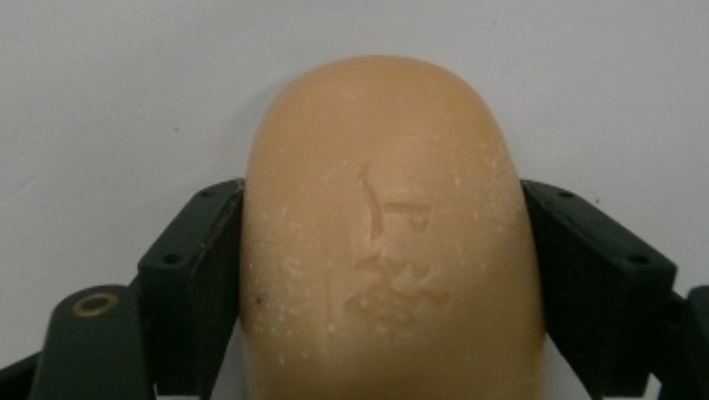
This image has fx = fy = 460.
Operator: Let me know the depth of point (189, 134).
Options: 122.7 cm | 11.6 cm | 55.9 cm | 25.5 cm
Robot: 11.6 cm
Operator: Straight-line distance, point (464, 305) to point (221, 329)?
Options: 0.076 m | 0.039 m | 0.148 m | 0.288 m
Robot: 0.039 m
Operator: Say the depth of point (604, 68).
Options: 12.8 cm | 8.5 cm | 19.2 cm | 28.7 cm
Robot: 12.8 cm
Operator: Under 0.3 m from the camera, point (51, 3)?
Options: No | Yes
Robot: Yes
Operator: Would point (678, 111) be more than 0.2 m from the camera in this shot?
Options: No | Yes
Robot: No
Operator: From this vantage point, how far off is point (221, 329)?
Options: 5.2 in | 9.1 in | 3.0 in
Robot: 3.0 in
